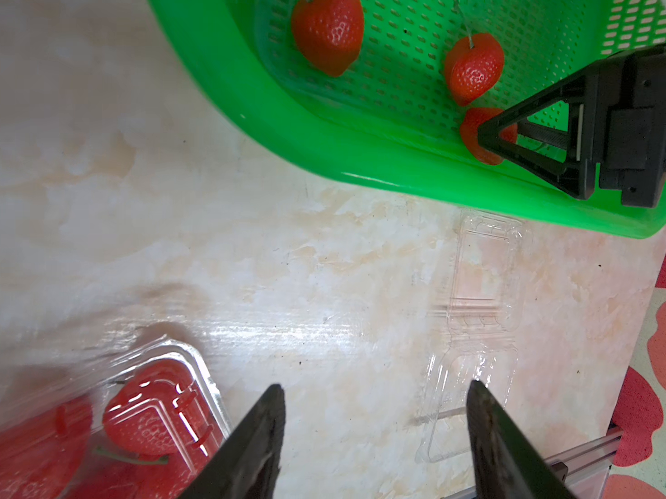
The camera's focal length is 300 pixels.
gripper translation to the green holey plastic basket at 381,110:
Right: 6 millimeters; up: 60 millimeters; forward: 155 millimeters.
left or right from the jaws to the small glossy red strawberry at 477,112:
Right.
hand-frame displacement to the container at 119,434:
Left: 118 millimeters; down: 58 millimeters; forward: 23 millimeters.
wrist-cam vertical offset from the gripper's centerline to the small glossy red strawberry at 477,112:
Up: 56 millimeters.
